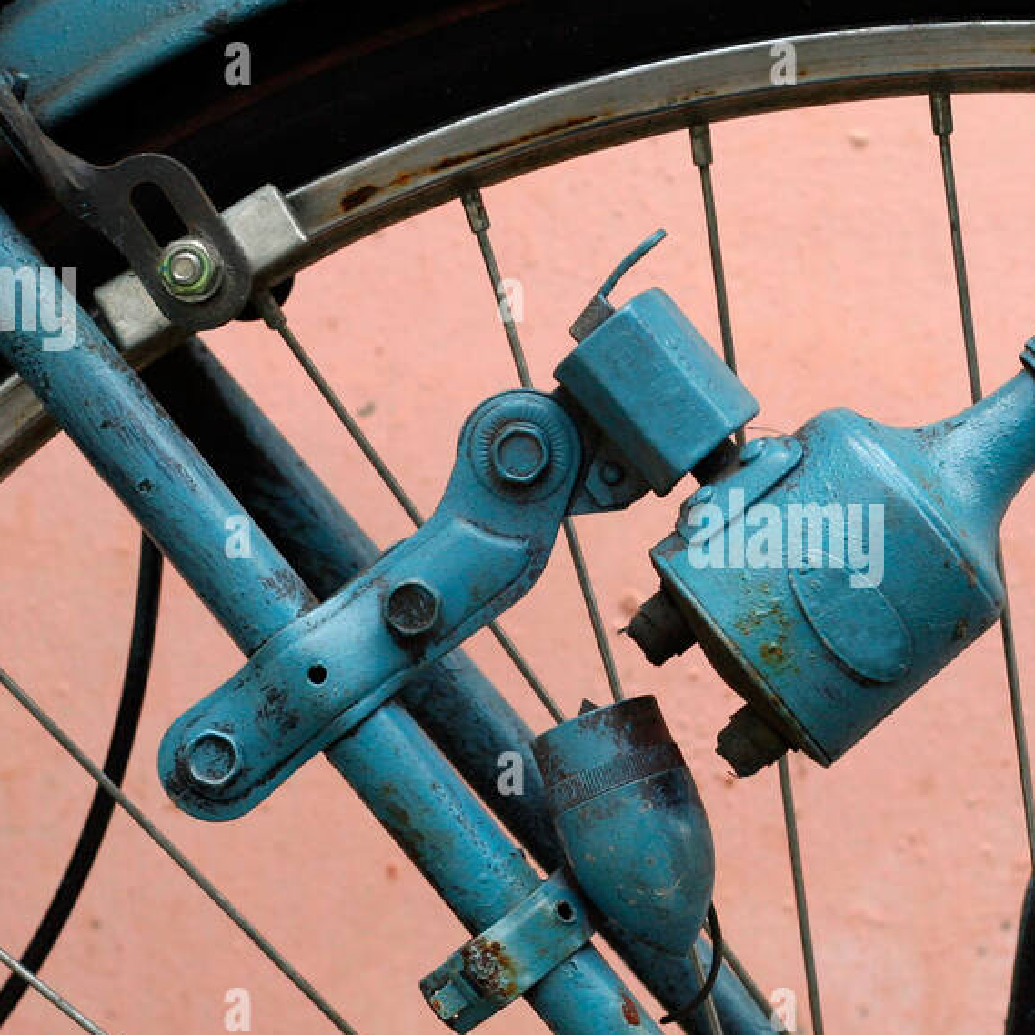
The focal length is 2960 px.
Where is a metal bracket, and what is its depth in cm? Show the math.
Location: (468, 546)
Edges: (173, 801), (699, 337)
Size in pixels = √((699 - 173)² + (801 - 337)²) = 701 px
Physical size ≈ 12.0 cm
Distance = focal length · physical size / size in pixels = 2960 · 12.0 / 701 = 50.7 cm
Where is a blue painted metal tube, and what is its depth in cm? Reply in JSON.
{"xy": [381, 741], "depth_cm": 51.2}
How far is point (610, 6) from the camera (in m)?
0.53
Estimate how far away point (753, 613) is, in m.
0.50
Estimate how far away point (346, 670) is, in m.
0.51
